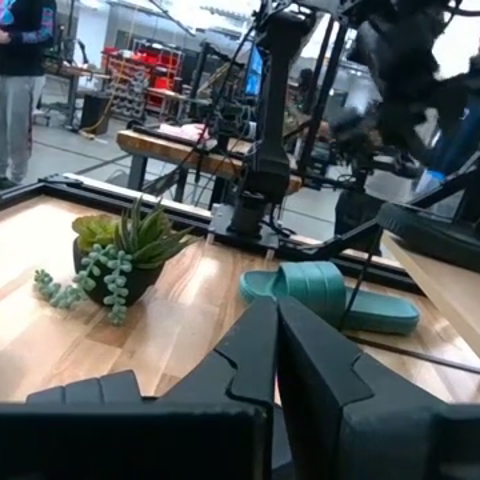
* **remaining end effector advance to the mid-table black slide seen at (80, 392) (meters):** 0.131
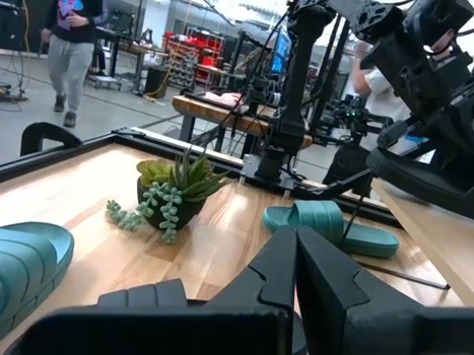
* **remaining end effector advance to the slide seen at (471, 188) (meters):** 0.308
